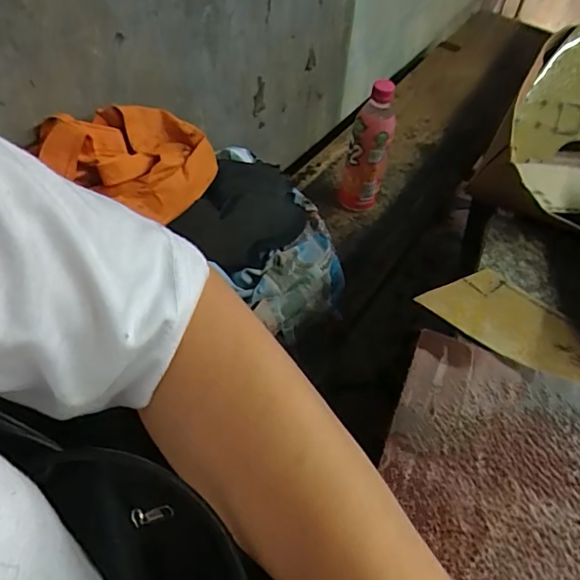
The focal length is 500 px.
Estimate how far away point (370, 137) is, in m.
0.73
